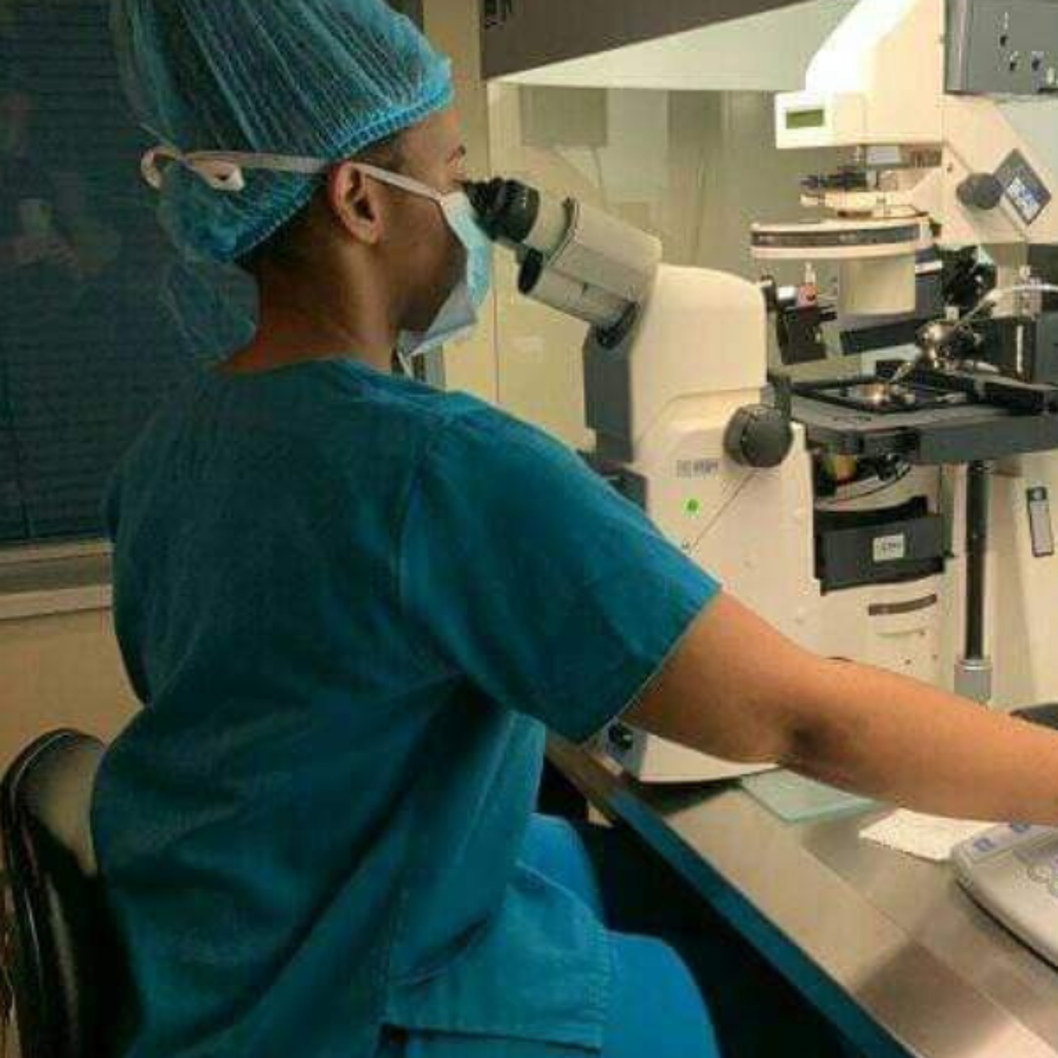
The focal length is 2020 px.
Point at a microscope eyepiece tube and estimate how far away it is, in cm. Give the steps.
Position in the image: (570, 253)
Endpoints: (466, 186), (646, 298)
Size in the image = sqrt((646 - 466)**2 + (298 - 186)**2) = 212 px
Physical size ~ 15.5 cm
Depth = focal length * physical size / size in the image = 2020 * 15.5 / 212 = 147.7 cm
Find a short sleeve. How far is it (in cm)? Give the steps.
Position in the image: (540, 575)
Endpoints: (427, 448), (642, 688)
Size in the image = sqrt((642 - 427)**2 + (688 - 448)**2) = 322 px
Physical size ~ 18.9 cm
Depth = focal length * physical size / size in the image = 2020 * 18.9 / 322 = 118.6 cm
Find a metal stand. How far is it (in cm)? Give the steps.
Position in the image: (976, 588)
Endpoints: (974, 700), (977, 462)
Size in the image = sqrt((977 - 974)**2 + (700 - 462)**2) = 238 px
Physical size ~ 19.8 cm
Depth = focal length * physical size / size in the image = 2020 * 19.8 / 238 = 168.1 cm
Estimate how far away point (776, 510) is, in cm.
158.1
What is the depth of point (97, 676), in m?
2.245
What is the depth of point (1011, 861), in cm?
137.6
